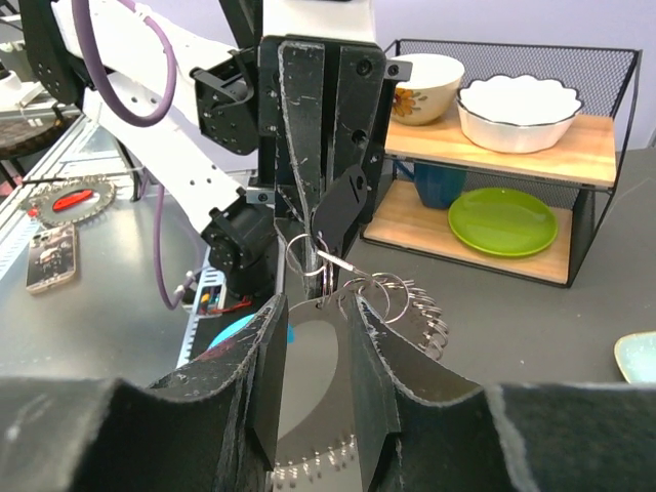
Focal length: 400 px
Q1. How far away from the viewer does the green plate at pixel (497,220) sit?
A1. About 59.9 cm

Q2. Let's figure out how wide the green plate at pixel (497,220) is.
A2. About 15.1 cm

